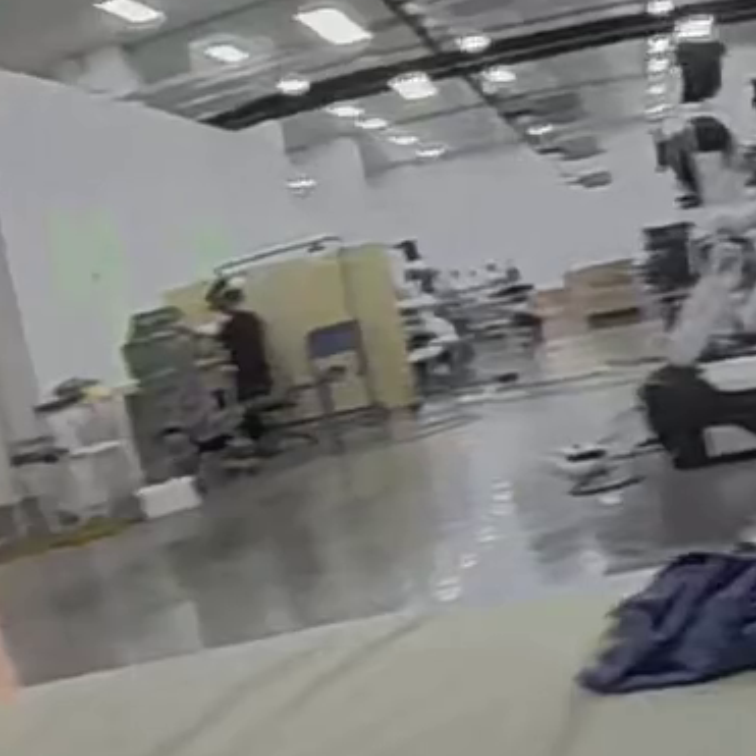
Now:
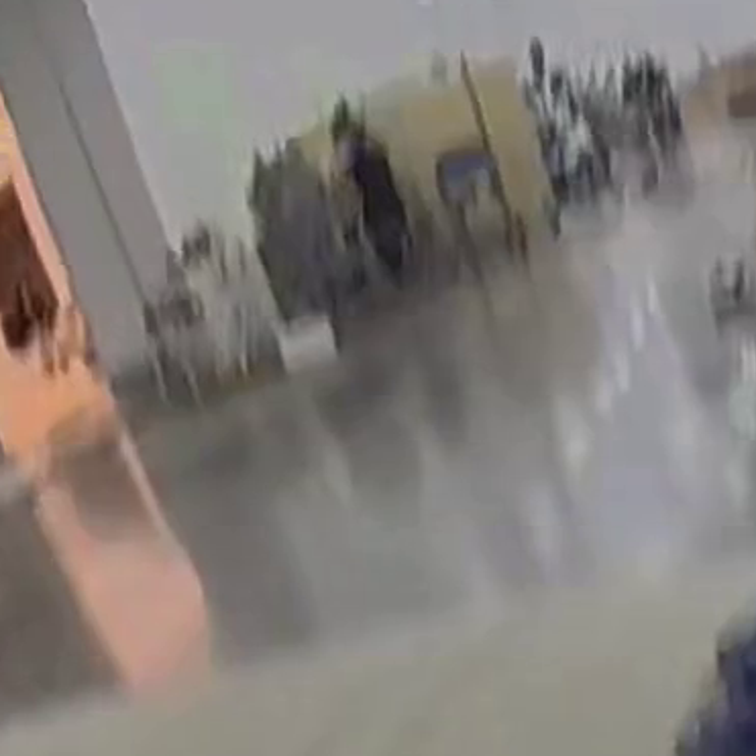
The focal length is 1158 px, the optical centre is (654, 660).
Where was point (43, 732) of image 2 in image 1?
out of view
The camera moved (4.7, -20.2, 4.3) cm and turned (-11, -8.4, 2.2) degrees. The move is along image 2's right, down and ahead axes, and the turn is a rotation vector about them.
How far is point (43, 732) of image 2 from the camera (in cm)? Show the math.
In image 1: out of view, so can't triangulate
Depth ≈ 112.5 cm
